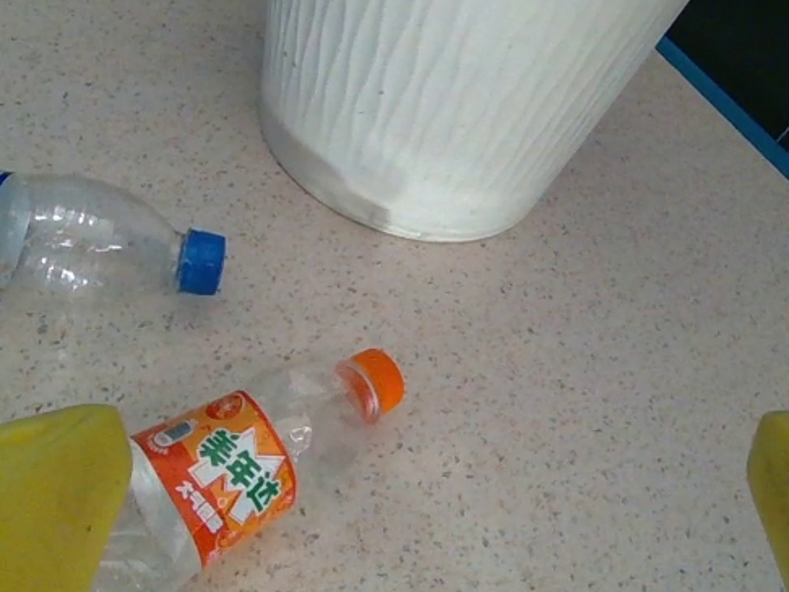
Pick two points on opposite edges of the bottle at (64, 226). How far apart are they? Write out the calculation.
Real span ≈ 5.4 cm
Opposite edges: (59, 297), (69, 178)
Apparent span = √((69 - 59)² + (297 - 178)²) = 119 px
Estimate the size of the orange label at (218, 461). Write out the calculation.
Real span ≈ 4.8 cm
Opposite edges: (191, 411), (256, 529)
Apparent span = √((256 - 191)² + (529 - 411)²) = 135 px
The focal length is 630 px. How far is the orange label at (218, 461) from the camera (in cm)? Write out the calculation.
Distance = focal length · real span / apparent span = 630 · 4.8 / 135 = 22.4 cm
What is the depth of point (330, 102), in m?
0.35
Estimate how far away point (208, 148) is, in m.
0.40
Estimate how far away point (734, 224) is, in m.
0.54
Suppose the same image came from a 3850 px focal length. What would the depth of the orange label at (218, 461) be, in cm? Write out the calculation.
Distance = focal length · real span / apparent span = 3850 · 4.8 / 135 = 136.9 cm
